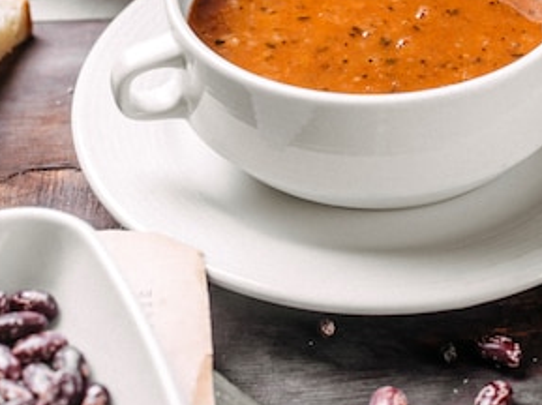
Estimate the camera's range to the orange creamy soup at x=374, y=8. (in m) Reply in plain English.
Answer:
The orange creamy soup at x=374, y=8 is at a depth of 0.595 m.
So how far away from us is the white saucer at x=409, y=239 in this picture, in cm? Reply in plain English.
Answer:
Seen from the camera, the white saucer at x=409, y=239 lies at a depth of 56.8 cm.
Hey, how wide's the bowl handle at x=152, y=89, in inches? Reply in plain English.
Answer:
To grasp the bowl handle at x=152, y=89, the gripper must open about 0.9 in.
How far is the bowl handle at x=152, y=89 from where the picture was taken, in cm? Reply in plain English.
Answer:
The depth of the bowl handle at x=152, y=89 is 60.5 cm.
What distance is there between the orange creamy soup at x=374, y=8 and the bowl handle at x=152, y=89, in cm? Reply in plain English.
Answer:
A string stretched from the orange creamy soup at x=374, y=8 to the bowl handle at x=152, y=89 would measure 6.9 cm.
